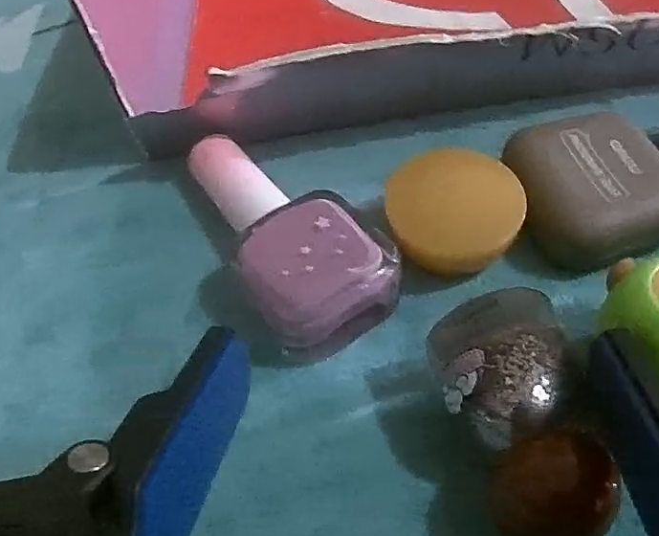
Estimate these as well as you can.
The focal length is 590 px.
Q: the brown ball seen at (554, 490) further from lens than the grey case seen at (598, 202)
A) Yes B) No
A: B
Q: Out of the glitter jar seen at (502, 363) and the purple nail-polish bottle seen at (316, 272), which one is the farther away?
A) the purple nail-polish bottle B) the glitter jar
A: A
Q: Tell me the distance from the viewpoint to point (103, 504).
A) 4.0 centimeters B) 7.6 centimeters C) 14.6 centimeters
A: B
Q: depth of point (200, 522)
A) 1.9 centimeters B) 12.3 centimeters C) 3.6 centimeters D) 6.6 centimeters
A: B
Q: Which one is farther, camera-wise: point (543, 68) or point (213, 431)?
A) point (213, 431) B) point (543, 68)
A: B
